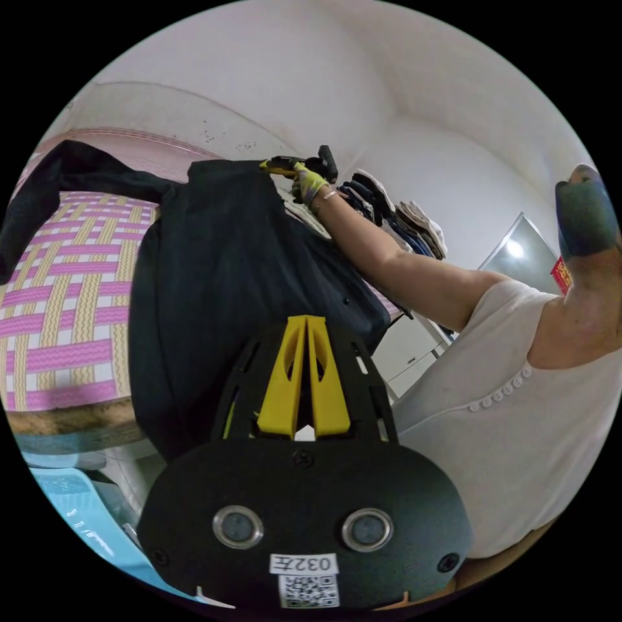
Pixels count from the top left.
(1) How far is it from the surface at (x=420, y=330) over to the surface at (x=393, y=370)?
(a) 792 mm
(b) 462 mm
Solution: (b)
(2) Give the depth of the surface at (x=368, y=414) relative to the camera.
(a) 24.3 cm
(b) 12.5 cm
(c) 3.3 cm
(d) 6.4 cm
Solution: (d)
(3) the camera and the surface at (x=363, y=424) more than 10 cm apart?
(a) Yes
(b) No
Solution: (b)
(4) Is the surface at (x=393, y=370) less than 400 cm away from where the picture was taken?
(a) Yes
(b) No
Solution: (a)
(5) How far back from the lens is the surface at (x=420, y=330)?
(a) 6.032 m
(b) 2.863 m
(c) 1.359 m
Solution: (c)
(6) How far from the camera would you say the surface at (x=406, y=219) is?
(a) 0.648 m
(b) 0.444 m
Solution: (a)
